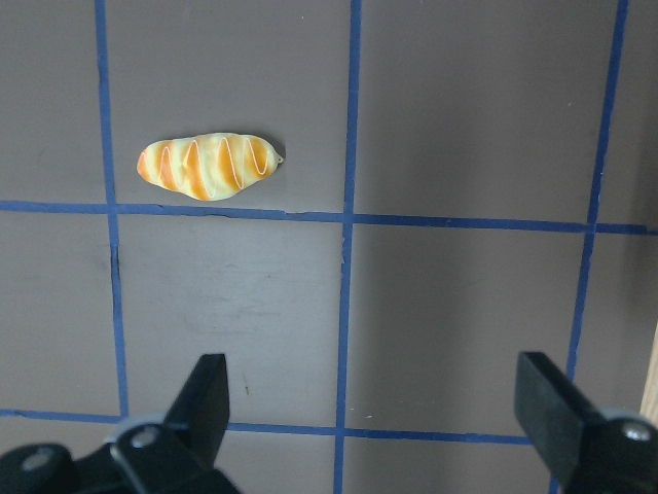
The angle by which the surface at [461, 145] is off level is 0 deg.
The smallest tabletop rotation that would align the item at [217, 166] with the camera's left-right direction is 8 deg.
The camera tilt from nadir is 13 deg.
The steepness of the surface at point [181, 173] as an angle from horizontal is 13 deg.
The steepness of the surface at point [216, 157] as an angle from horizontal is 12 deg.
